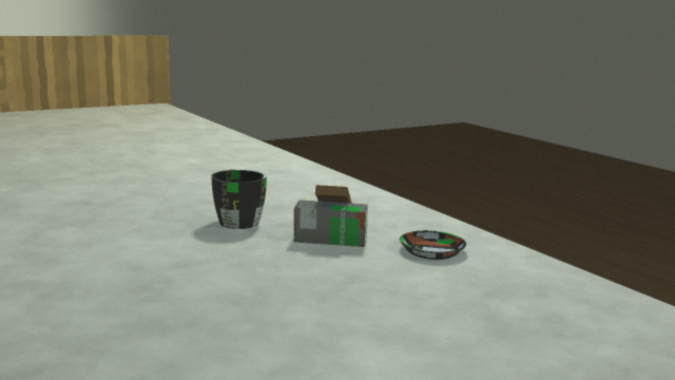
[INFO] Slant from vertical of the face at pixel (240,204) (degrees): 8
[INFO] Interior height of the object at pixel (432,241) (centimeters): 1
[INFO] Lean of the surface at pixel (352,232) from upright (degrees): 0
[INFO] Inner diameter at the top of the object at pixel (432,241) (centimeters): 8
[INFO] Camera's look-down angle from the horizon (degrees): 15
